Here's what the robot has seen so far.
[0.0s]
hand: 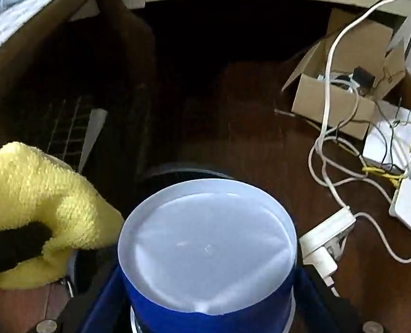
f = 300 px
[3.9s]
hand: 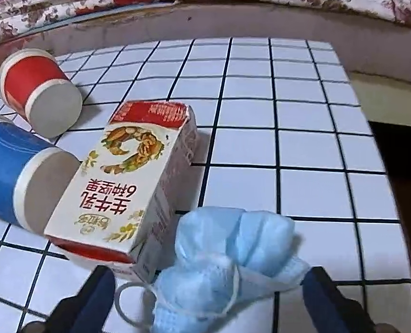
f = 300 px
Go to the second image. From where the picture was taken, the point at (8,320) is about 5 in away.
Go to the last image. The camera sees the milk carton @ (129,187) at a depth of 6 in.
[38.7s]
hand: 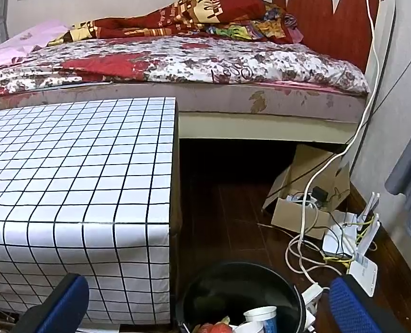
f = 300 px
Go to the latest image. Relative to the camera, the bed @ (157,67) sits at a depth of 34 in.
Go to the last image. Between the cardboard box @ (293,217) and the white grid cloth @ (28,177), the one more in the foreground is the white grid cloth.
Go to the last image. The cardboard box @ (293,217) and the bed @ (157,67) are 26 in apart.
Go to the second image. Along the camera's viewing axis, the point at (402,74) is 15 in out.
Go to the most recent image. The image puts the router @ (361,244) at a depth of 34 in.
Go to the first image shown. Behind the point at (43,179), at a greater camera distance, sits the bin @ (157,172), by 8 in.
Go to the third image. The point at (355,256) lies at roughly 33 in from the camera.
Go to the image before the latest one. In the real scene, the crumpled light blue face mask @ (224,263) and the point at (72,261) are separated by 4 in, point to point.
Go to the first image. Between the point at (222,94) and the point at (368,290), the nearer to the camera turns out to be the point at (368,290).
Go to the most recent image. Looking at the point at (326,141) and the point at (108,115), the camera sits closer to the point at (108,115).
